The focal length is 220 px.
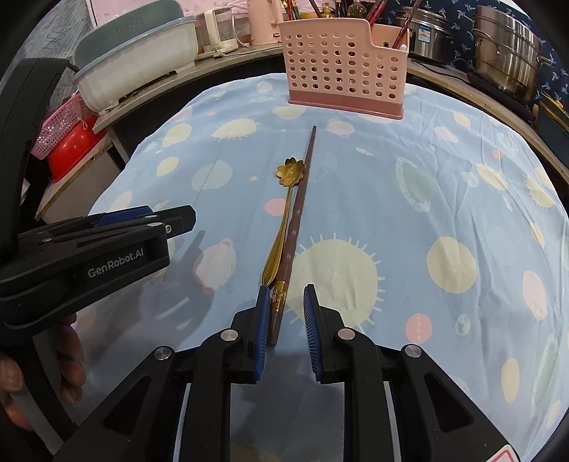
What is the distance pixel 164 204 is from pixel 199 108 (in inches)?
9.78

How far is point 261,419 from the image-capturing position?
3.56 inches

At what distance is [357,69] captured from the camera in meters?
0.22

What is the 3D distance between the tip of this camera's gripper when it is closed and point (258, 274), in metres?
0.03

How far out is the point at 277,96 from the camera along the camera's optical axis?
333 millimetres

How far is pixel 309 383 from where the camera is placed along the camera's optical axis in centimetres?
10.2

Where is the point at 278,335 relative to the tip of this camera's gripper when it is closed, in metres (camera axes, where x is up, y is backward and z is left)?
(-0.019, 0.010, 0.006)

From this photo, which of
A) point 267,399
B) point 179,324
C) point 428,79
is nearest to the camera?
point 267,399

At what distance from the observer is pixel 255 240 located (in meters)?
0.16

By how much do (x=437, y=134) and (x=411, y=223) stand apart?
186mm

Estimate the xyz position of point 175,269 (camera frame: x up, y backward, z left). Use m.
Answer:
(-0.024, -0.154, 0.086)

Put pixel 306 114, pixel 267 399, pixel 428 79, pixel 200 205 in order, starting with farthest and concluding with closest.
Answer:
1. pixel 428 79
2. pixel 306 114
3. pixel 200 205
4. pixel 267 399

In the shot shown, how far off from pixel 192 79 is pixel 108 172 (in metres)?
0.36

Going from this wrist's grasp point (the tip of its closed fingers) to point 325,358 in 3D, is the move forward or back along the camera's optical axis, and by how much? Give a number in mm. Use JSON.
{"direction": "back", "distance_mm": 60}

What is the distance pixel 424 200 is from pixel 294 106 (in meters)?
0.24

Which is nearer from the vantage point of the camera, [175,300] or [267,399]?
[267,399]

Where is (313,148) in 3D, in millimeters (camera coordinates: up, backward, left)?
(97, -220, -29)

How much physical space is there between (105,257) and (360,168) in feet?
0.67

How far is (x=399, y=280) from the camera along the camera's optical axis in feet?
0.43

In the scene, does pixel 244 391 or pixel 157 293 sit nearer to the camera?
pixel 244 391

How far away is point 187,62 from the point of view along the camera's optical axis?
0.46 m

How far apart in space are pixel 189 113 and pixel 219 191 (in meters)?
0.25

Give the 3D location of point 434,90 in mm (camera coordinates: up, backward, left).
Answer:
(432, -421, -431)

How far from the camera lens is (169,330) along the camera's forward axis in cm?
12.6

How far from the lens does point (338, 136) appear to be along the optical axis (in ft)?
0.76

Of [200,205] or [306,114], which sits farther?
[306,114]

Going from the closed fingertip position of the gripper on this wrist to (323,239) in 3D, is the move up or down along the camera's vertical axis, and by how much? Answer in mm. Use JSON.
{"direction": "up", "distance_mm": 36}
